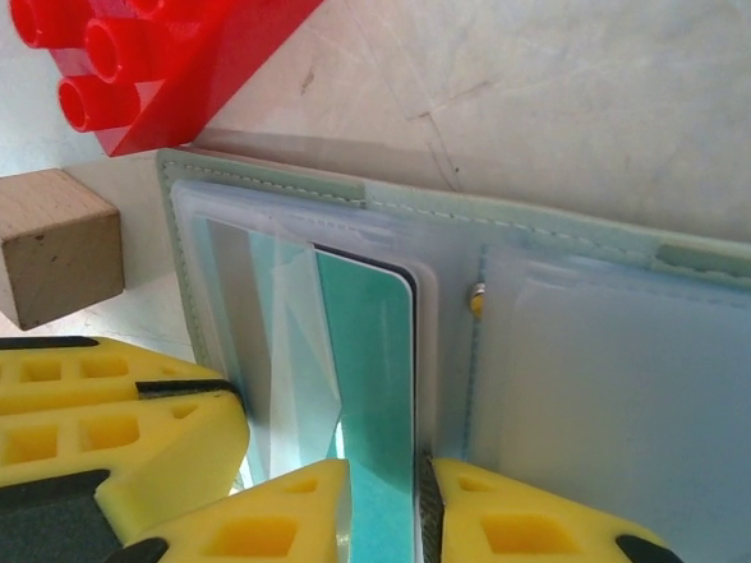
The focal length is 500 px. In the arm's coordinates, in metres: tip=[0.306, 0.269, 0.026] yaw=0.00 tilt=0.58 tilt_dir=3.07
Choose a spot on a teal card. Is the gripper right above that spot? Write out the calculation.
Teal card: at (367, 370)
Going straight down, the gripper lands at: (410, 457)
Gap right in the image ~ -0.010 m
Gap up in the image ~ 0.017 m
Image right, in the arm's axes = (cos(yaw), sin(yaw)) = (cos(0.00), sin(0.00)) = (1.000, 0.000)
Image up, in the arm's axes = (-sin(yaw), cos(yaw)) = (0.000, 1.000)
Move = gap right * image right + gap up * image up = -0.010 * (1.000, 0.000) + 0.017 * (0.000, 1.000) = (-0.010, 0.017) m
Target = tip + move = (0.306, 0.269) + (-0.010, 0.017) = (0.296, 0.286) m
Length of the move = sqrt((-0.010)**2 + 0.017**2) = 0.01972 m
Lined up (within 0.02 m)? 0.01972 < 0.02, so yes
